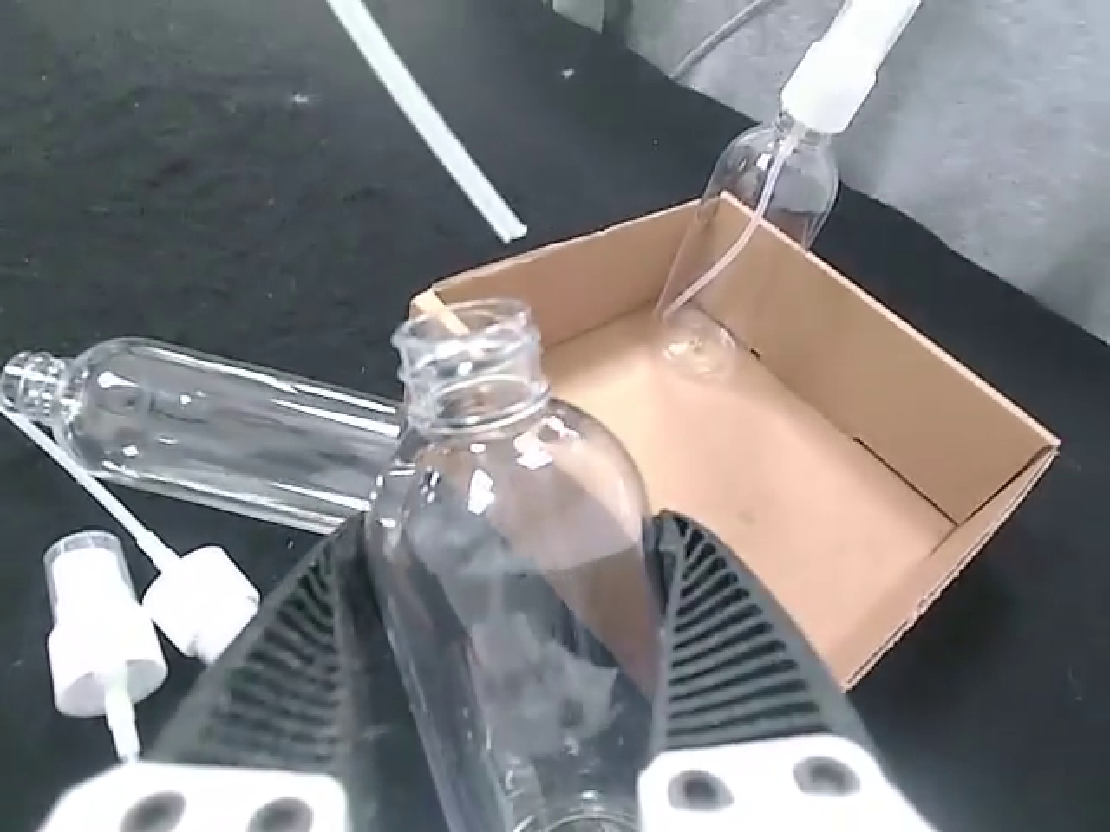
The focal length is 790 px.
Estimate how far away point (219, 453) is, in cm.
21.7
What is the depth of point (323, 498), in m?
0.22
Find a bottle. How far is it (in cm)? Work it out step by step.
Pixel: (507, 520)
Edge pixels: (375, 583), (642, 557)
Size in pixels = √((642 - 375)² + (583 - 557)²) = 268 px
Actual size ≈ 4.0 cm
Depth = focal length × actual size / size in pixels = 790 × 4.0 / 268 = 11.8 cm
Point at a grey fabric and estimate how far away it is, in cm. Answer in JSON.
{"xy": [980, 130], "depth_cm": 42.4}
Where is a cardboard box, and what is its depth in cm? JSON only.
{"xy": [854, 463], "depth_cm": 30.7}
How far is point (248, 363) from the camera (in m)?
0.28
